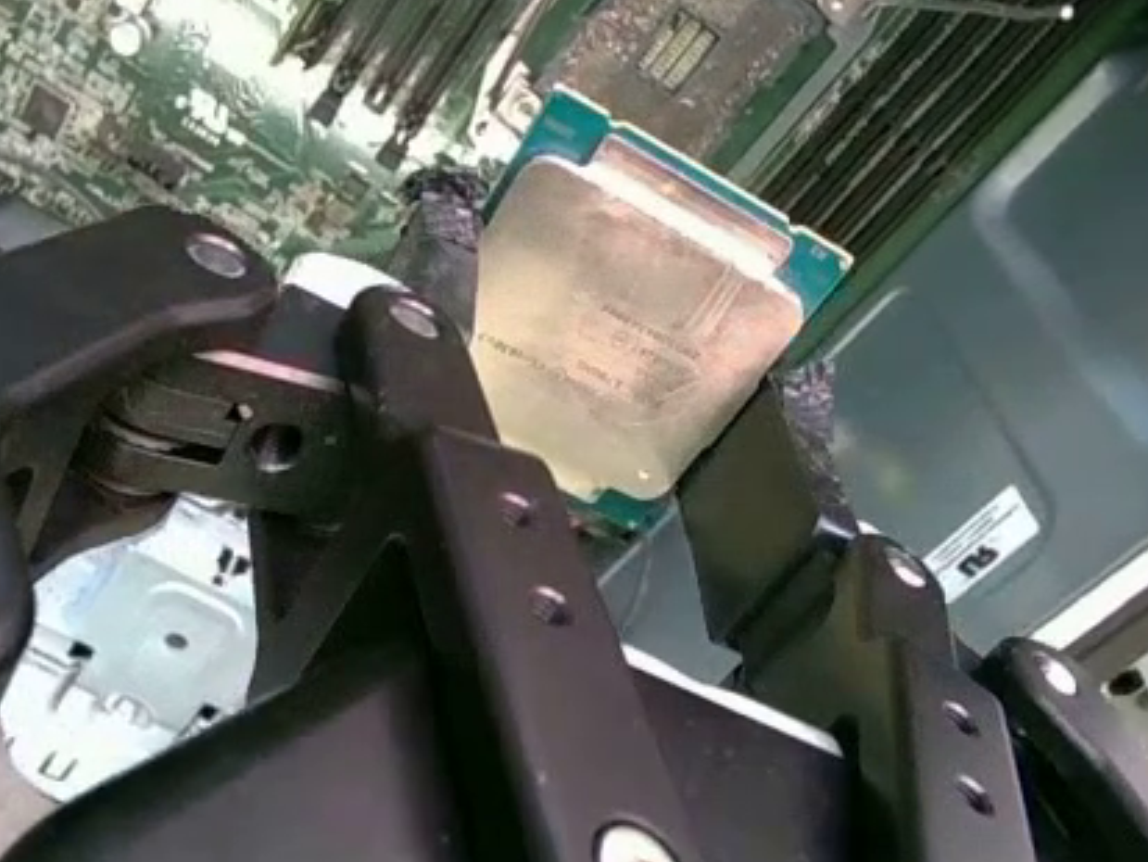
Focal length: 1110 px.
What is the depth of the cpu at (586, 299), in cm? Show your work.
Physical span ~ 4.2 cm
Edges: (482, 237), (747, 396)
Apparent span = sqrt((747 - 482)**2 + (396 - 237)**2) = 309 px
Distance = focal length * physical span / apparent span = 1110 * 4.2 / 309 = 15.1 cm
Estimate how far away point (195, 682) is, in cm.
30.7
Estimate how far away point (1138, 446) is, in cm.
21.2
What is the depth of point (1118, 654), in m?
0.196
